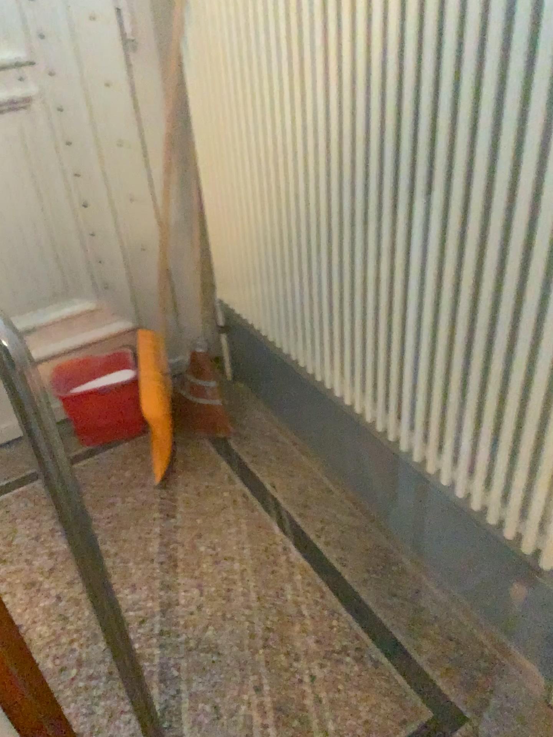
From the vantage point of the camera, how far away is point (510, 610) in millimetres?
1047

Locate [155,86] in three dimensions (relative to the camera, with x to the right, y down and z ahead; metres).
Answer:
(-0.40, -0.92, 2.06)

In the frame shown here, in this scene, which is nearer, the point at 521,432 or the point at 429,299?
the point at 521,432

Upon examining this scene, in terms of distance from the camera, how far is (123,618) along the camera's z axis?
1.68 m

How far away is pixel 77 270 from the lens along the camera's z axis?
2238 mm

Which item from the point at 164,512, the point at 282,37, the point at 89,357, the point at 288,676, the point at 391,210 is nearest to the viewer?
the point at 391,210

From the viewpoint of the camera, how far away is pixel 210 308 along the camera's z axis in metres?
2.48

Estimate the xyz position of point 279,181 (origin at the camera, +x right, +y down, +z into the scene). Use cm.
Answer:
(1, -44, 150)

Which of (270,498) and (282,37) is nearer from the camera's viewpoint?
(282,37)

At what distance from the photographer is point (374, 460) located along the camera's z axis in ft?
5.69

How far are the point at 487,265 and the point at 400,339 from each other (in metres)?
0.54

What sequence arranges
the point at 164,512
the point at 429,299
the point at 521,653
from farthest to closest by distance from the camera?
the point at 164,512 > the point at 521,653 > the point at 429,299

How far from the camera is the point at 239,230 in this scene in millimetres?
1911

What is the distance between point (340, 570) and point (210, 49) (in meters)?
1.49

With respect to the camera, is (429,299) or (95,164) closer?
(429,299)

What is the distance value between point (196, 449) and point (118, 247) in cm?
81

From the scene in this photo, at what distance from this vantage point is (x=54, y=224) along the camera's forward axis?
2117mm

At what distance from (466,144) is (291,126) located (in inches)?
19.8

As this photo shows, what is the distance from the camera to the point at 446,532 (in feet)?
3.15

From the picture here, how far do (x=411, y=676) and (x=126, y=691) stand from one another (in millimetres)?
898

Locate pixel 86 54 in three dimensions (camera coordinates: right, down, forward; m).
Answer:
(-0.59, -0.96, 1.93)

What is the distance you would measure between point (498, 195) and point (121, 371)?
173cm

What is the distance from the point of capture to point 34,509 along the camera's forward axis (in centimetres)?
207
